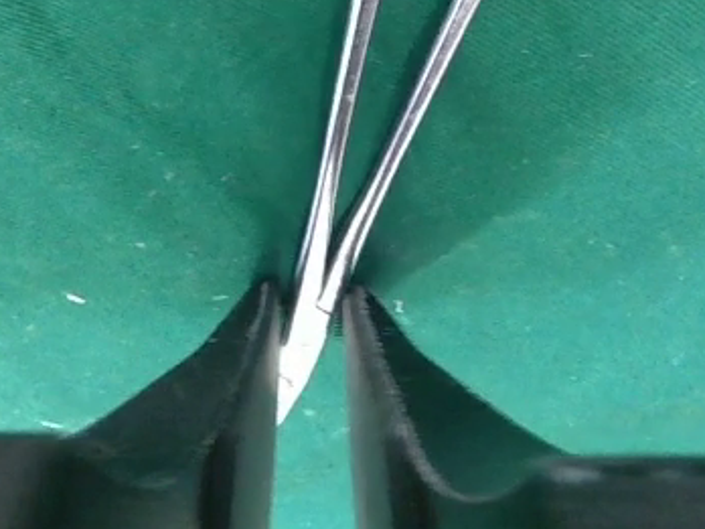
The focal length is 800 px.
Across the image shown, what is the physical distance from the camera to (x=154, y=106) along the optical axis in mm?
112

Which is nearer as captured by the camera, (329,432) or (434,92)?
(434,92)

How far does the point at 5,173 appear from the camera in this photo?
12.0 centimetres

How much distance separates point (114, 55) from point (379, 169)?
0.043m

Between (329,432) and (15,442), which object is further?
(329,432)

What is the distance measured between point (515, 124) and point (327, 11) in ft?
0.113

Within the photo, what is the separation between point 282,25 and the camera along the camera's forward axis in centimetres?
10.3

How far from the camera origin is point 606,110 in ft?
0.385

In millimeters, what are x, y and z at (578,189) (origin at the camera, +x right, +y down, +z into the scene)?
(36, -12, 130)

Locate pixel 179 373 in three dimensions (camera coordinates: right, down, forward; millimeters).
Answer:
(-22, 14, 101)

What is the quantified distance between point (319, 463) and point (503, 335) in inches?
2.55

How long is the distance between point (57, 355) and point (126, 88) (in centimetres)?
7.2

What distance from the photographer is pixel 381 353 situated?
11.1 cm

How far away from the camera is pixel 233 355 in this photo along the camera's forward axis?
0.109 meters

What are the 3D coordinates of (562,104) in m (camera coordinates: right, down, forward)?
(0.031, -0.023, 0.116)

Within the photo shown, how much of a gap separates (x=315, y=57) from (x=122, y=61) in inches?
1.03

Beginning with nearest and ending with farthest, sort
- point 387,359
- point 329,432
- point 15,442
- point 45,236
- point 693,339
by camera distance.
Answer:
point 15,442, point 387,359, point 45,236, point 693,339, point 329,432

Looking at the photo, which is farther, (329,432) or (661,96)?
(329,432)

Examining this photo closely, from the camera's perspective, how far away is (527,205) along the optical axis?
133 mm

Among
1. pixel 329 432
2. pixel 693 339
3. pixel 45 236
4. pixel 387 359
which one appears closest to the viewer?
pixel 387 359

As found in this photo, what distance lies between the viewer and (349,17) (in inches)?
4.04

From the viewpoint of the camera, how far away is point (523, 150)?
0.123m

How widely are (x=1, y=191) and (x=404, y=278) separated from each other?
7.0 centimetres
